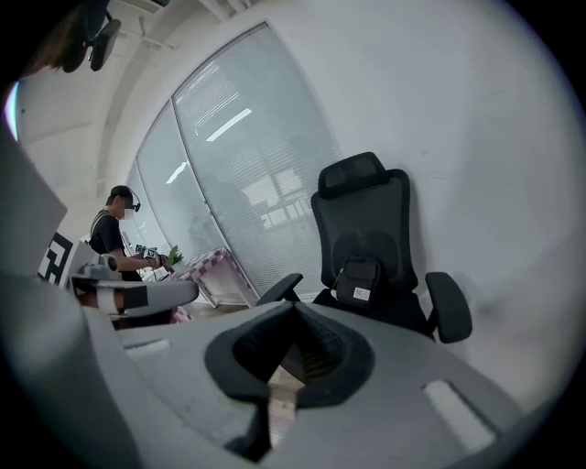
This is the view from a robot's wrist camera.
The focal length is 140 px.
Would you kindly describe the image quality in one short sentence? The image is a little soft and hazy, with strong fisheye distortion and dark corners.
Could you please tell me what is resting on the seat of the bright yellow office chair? The chair is black; a small black bag.
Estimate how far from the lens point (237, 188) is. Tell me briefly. Somewhere near 37.0 in.
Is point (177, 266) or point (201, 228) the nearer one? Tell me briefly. It looks like point (177, 266) is nearer.
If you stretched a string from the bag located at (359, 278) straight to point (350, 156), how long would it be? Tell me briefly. That's roughly 24.7 in.
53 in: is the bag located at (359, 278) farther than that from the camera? No
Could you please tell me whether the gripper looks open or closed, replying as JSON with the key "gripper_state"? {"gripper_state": "closed"}
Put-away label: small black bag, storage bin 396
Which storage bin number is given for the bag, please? Bin 396
